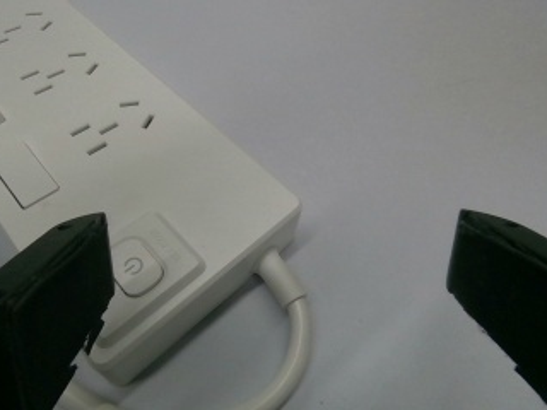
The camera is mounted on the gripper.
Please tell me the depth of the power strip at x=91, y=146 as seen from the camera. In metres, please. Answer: 0.138
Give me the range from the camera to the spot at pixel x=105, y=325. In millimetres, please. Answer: 102
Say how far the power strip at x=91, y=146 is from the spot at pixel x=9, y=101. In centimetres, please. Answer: 4.5
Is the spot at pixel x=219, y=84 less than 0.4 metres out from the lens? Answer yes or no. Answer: yes
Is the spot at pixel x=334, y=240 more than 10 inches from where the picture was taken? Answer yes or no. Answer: no
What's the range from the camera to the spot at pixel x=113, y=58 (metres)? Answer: 0.168
